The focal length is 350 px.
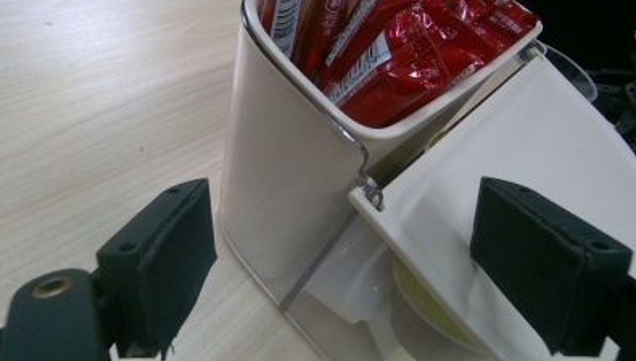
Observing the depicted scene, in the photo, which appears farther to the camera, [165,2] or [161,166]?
[165,2]

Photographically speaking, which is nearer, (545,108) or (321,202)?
(321,202)

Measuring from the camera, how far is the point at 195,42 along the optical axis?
0.976 ft

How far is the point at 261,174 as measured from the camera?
13.4cm

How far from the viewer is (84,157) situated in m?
0.207

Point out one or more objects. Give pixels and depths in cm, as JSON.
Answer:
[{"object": "box wall", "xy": [290, 168], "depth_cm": 11.7}, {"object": "packets", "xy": [395, 47], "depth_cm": 9.9}, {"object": "lid", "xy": [530, 134], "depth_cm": 15.2}]

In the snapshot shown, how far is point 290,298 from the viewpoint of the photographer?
0.171 meters

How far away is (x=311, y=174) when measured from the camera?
0.362ft

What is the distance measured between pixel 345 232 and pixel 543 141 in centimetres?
10.5

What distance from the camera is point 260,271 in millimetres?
185

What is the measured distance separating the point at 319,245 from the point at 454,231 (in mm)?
50

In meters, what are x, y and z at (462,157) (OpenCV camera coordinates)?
(0.045, -0.007, 0.111)

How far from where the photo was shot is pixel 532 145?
0.149 metres

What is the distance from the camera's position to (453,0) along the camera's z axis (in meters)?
0.126

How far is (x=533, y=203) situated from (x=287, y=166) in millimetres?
71

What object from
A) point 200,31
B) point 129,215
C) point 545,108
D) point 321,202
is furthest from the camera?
point 200,31

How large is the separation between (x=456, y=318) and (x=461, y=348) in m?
0.041

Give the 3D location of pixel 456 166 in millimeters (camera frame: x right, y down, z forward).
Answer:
(42, -4, 106)
